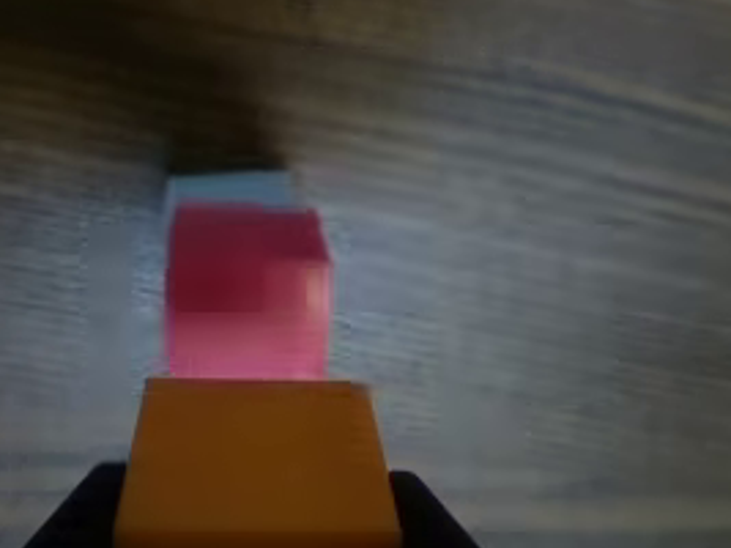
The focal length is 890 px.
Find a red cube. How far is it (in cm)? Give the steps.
Location: (247, 291)
Edges: (165, 287), (329, 287)
Apparent span = 329 - 165 = 164 px
Actual span ≈ 2.6 cm
Depth = focal length × actual span / apparent span = 890 × 2.6 / 164 = 14.1 cm
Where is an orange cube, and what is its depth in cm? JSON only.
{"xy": [258, 516], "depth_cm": 8.1}
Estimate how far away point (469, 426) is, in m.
0.204
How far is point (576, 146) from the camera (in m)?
0.186
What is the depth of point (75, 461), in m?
0.203
